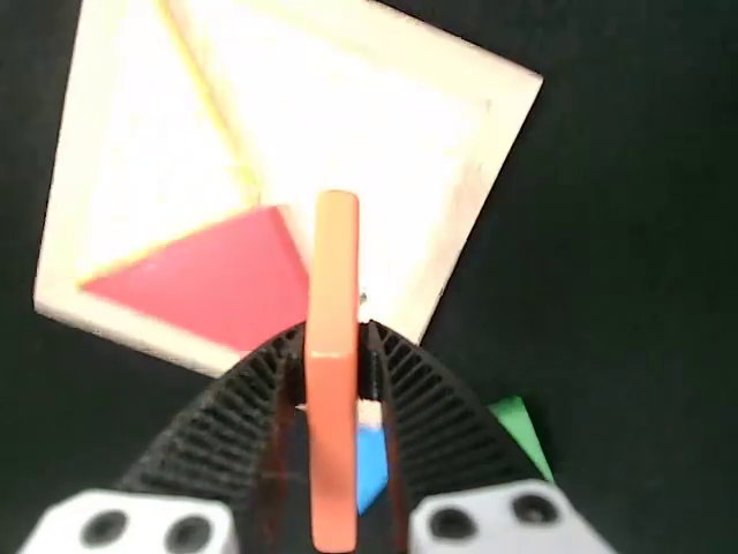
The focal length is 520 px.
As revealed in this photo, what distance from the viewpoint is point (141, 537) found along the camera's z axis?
71 millimetres

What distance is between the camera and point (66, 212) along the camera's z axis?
0.535 ft

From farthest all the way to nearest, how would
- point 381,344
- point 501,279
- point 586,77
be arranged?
point 501,279 > point 586,77 > point 381,344

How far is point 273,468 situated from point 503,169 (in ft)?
0.35

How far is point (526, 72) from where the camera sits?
148 mm

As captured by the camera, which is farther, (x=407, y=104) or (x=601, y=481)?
(x=601, y=481)

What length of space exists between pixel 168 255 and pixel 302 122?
5.9cm

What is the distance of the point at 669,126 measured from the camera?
152 mm

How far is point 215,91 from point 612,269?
0.13m

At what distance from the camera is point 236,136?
0.16 meters

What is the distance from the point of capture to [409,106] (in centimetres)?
15.0

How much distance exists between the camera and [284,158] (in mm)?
157

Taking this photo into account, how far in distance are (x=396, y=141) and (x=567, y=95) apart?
50 millimetres

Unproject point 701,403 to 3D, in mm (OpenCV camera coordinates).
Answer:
(118, 47, 183)

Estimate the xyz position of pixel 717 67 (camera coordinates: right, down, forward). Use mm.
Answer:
(99, -56, 146)

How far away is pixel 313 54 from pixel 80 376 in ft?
0.45

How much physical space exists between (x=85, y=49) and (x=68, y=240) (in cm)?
5.8

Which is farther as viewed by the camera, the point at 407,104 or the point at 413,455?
the point at 407,104

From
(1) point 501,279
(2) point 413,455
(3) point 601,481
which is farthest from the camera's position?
(3) point 601,481

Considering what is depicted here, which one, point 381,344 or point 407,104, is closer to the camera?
point 381,344

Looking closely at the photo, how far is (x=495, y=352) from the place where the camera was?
0.585 ft

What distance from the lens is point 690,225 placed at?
0.16 m

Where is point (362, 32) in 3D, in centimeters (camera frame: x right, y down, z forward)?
(0.0, -6.4, 14.3)
